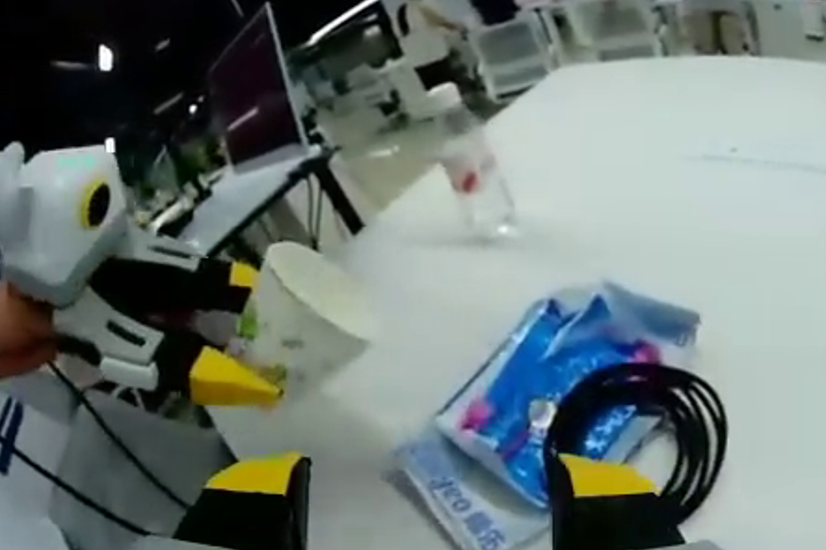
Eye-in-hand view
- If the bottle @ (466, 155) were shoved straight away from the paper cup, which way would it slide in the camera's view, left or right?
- right
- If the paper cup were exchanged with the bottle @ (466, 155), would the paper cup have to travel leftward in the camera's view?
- no
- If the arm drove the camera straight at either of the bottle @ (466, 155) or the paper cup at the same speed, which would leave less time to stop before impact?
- the paper cup
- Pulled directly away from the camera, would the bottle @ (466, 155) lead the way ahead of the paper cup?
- yes
